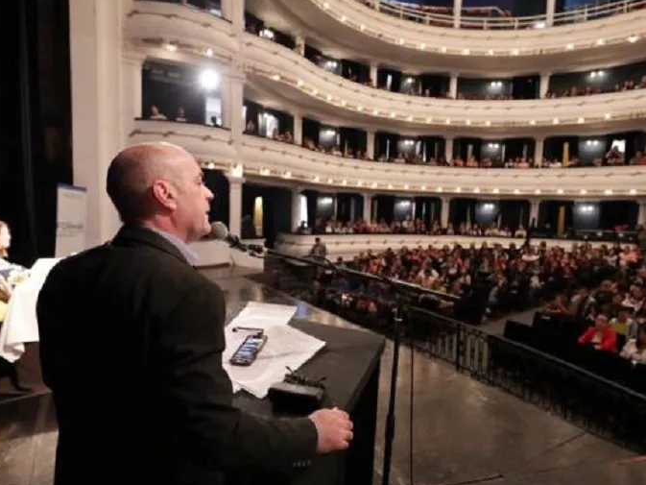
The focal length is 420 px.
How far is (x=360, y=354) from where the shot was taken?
1.47 meters

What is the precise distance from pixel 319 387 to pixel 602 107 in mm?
20189

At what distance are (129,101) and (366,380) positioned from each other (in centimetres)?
983

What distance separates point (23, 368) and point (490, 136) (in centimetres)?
2069

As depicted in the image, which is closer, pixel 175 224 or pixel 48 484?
pixel 175 224

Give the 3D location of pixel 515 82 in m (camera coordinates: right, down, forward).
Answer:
(9.18, -7.62, 20.09)

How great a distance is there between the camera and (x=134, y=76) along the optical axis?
31.0ft

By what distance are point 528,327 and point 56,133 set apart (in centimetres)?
800

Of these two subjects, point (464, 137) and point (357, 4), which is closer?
point (357, 4)

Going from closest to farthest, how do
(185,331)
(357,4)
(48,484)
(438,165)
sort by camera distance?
1. (185,331)
2. (48,484)
3. (357,4)
4. (438,165)

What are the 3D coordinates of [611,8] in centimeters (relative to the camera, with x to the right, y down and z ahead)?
(1342, -1087, 1961)

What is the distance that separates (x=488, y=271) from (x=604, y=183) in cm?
909

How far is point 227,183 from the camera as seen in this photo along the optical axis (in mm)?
11598

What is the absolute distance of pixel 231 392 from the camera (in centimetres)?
88

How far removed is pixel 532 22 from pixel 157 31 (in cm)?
1943

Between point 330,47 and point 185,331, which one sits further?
point 330,47

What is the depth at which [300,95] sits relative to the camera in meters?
14.7

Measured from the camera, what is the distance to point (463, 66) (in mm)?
19812

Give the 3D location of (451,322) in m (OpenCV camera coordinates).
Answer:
(1.56, 0.96, 5.11)

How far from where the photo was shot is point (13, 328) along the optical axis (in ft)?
10.3

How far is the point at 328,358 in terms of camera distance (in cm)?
141

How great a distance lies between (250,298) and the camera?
20.5ft

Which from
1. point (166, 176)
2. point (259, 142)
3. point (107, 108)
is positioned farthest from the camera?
point (259, 142)
